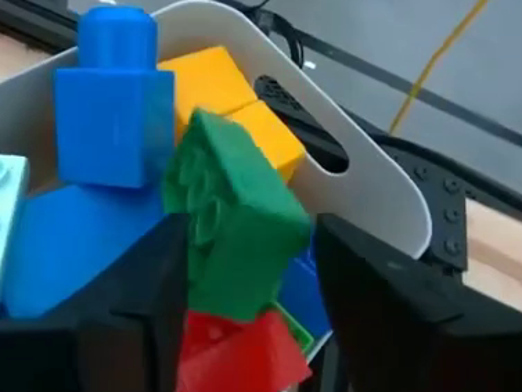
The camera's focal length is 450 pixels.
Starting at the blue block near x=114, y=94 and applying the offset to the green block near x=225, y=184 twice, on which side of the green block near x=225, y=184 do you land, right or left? right
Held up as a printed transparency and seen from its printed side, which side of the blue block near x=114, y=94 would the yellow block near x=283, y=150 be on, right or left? right
